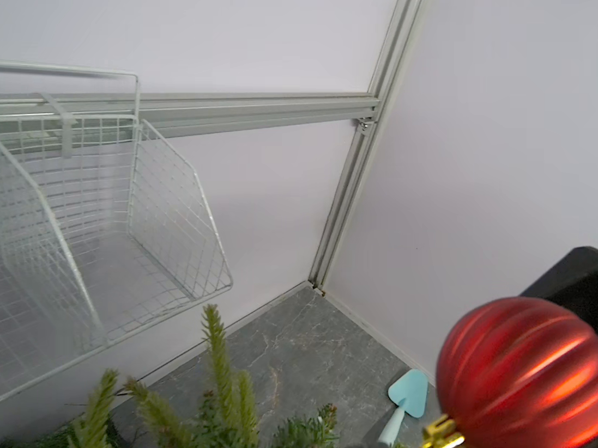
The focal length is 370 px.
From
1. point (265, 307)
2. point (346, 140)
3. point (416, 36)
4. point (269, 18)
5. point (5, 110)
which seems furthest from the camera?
point (265, 307)

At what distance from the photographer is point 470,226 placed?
0.618 meters

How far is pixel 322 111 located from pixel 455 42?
0.797 ft

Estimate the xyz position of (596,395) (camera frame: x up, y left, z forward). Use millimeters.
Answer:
(-42, -78, 82)

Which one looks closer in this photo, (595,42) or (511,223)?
(595,42)

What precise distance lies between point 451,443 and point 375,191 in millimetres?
661

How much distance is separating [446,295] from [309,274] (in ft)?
1.064

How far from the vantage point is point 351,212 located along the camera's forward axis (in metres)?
0.785

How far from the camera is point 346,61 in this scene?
586 mm

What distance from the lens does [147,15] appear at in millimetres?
350

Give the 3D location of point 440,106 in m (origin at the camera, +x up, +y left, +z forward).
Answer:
(0.188, -0.247, 0.618)

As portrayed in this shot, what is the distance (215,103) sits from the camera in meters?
0.426

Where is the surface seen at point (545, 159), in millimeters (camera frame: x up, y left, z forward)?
(94, -382, 524)

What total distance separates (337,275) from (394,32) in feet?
1.549

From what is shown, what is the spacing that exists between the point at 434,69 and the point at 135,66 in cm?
46.3

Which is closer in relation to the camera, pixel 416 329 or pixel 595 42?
pixel 595 42

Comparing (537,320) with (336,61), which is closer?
(537,320)

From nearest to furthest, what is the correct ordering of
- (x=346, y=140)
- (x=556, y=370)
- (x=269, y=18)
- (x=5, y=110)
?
1. (x=556, y=370)
2. (x=5, y=110)
3. (x=269, y=18)
4. (x=346, y=140)

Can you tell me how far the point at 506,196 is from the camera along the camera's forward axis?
1.869ft

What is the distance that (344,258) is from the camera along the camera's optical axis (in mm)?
824

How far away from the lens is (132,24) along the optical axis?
0.345 metres

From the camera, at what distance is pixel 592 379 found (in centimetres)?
8.3

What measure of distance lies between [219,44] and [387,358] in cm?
58.5
